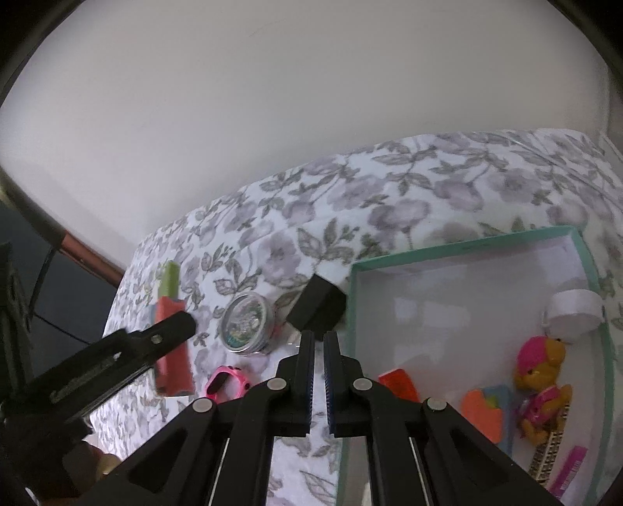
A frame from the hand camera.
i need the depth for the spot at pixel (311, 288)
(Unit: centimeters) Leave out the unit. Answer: 21.3
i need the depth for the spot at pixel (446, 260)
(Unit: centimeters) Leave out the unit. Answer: 19.1
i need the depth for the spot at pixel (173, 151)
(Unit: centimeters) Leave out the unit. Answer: 40.9
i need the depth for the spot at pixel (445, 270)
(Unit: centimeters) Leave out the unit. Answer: 19.5
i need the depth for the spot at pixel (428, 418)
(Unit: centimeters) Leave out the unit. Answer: 5.7
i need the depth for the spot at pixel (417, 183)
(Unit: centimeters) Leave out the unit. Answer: 25.8
